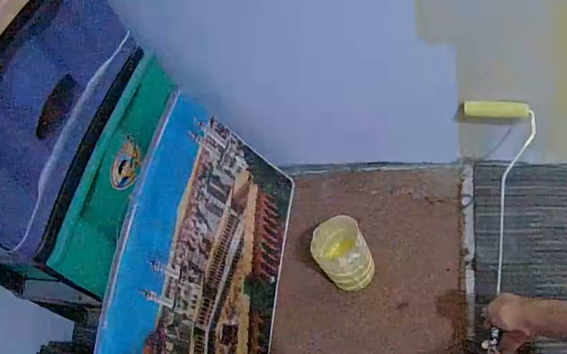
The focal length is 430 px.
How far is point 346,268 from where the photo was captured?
717mm

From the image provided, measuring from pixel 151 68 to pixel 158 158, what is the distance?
0.158 m

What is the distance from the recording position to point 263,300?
2.651 feet

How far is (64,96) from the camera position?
22.50 inches

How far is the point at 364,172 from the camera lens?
0.933 metres

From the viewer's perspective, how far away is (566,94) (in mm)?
696

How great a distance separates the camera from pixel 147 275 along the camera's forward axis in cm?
62.7

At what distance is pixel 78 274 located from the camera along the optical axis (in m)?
0.553

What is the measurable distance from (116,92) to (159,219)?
0.217m

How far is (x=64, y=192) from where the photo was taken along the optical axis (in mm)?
568

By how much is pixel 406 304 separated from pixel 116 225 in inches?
20.67

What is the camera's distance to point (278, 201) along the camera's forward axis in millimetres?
942

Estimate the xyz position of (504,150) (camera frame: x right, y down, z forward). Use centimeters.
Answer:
(43.5, -6.3, 78.7)

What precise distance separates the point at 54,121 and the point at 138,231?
8.39 inches

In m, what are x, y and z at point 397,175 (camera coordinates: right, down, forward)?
(0.244, -0.004, 0.909)

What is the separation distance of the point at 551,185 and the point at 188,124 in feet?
2.373

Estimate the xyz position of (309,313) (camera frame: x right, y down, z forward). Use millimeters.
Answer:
(43, 259, 801)
